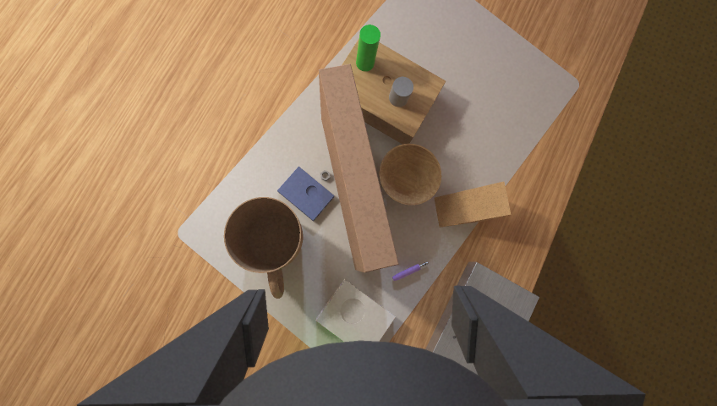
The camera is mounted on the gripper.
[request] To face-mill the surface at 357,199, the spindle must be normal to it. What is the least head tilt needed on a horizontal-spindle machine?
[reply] 90°
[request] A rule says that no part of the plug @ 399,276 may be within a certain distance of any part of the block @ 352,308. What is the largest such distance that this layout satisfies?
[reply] 4 centimeters
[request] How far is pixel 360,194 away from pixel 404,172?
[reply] 17 centimeters
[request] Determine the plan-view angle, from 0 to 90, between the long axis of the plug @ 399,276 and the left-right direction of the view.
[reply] 24°
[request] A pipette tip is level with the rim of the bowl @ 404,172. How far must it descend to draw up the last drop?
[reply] 4 centimeters
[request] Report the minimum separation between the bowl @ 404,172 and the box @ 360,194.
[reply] 2 centimeters
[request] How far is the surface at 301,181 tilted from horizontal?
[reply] 0°
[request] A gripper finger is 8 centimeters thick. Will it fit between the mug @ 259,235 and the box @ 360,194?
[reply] No
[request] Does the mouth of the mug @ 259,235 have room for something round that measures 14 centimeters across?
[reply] No
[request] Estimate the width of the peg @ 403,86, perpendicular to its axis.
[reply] 3 centimeters
